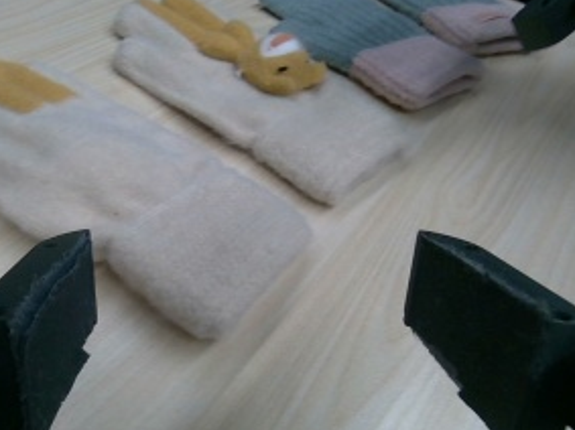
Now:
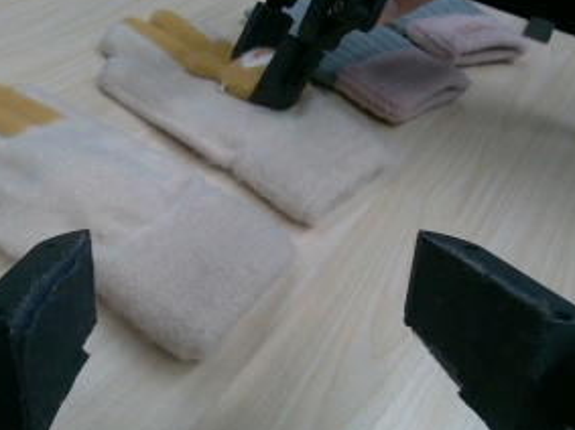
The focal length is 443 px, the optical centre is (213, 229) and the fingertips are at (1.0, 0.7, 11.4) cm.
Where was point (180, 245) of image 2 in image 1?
[197, 224]
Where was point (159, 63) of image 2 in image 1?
[174, 45]
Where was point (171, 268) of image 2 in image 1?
[188, 247]
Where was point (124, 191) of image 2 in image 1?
[141, 170]
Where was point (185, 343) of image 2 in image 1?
[203, 321]
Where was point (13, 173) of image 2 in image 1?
[27, 149]
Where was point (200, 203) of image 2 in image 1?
[216, 184]
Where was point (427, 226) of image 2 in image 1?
[441, 215]
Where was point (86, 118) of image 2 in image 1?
[100, 97]
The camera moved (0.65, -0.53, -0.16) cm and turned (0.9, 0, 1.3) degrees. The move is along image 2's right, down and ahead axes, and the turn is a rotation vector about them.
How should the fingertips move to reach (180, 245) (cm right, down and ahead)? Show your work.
In image 1: (197, 224)
Lens distortion: small
Without the rotation = (197, 224) rotated by (-0.9, 0, -1.3) degrees = (197, 231)
Disparity in x = 197 - 180 = 17 px
Pixels from centre = 197 - 213 = -16 px
Depth = (focal length * move right - pixels from centre * move ahead) / disparity = (443 * 0.65 - (-16) * (-0.16)) / 17 = (287.95 - 2.56) / 17 = 285.39 / 17 = 16.8 cm
Right of the camera = (x - centre x) * depth / focal length = (180 - 213) * 16.8 / 443 = -1.3 cm
Down from the camera = (y - centre y) * depth / focal length = (245 - 229) * 16.8 / 443 = 0.6 cm
Offset = (right, down, depth) - fingertips = (-1.3, 0.6, 16.8) - (1.0, 0.7, 11.4) = (-2.3, -0.1, 5.4) cm
Between the fingers? no
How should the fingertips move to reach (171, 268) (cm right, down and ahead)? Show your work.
In image 1: (188, 247)
Lens distortion: small
Without the rotation = (188, 247) rotated by (-0.9, 0, -1.3) degrees = (188, 255)
Disparity in x = 188 - 171 = 17 px
Pixels from centre = 188 - 213 = -25 px
Depth = (focal length * move right - pixels from centre * move ahead) / disparity = (443 * 0.65 - (-25) * (-0.16)) / 17 = (287.95 - 4) / 17 = 283.95 / 17 = 16.7 cm
Right of the camera = (x - centre x) * depth / focal length = (171 - 213) * 16.7 / 443 = -1.6 cm
Down from the camera = (y - centre y) * depth / focal length = (268 - 229) * 16.7 / 443 = 1.5 cm
Offset = (right, down, depth) - fingertips = (-1.6, 1.5, 16.7) - (1.0, 0.7, 11.4) = (-2.6, 0.8, 5.3) cm
Between the fingers? no
